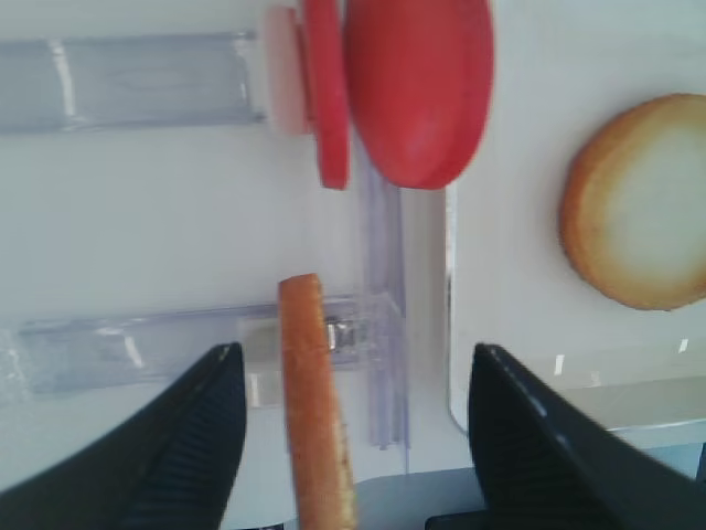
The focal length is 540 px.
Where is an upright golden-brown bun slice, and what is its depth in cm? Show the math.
Pixel: (314, 410)
Endpoints: (285, 408), (337, 400)
Apparent size = √((337 − 285)² + (408 − 400)²) = 53 px
Real size ≈ 1.5 cm
Depth = focal length × real size ÷ apparent size = 540 × 1.5 ÷ 53 = 15.3 cm
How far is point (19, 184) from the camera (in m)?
0.22
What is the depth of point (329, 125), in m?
0.15
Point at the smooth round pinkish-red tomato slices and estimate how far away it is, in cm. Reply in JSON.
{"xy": [414, 89], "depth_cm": 15.9}
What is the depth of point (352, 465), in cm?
28.2
